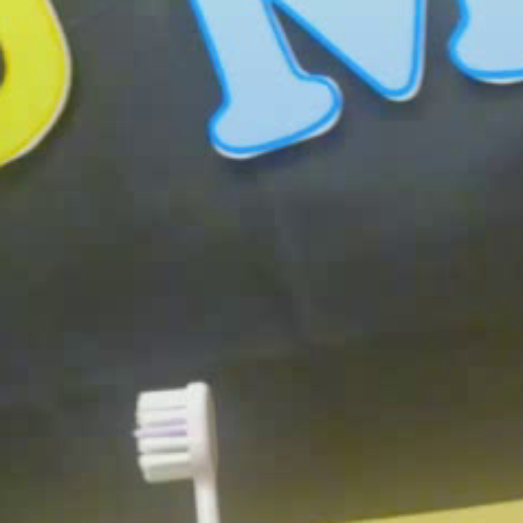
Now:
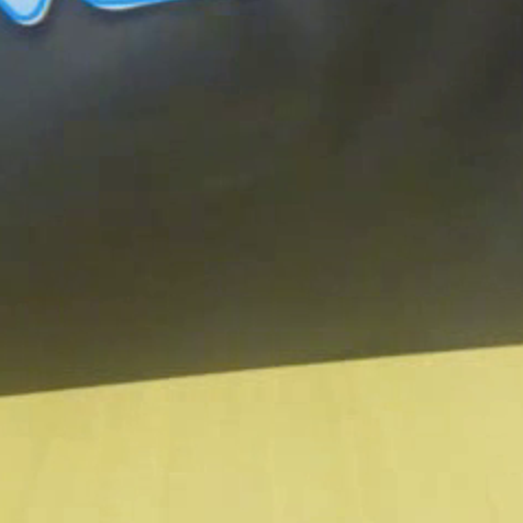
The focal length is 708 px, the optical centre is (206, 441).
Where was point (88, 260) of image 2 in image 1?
[486, 363]
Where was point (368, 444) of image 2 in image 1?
out of view
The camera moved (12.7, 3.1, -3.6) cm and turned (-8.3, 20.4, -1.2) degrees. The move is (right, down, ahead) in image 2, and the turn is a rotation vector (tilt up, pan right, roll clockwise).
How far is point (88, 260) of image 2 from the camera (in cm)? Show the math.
Same point in image 1: (486, 363)
Lens distortion: too large to triangulate
Estimated depth ≈ 57.6 cm
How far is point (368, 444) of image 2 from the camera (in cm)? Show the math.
Same point in image 1: out of view, so can't triangulate
Estimated depth ≈ 50.0 cm
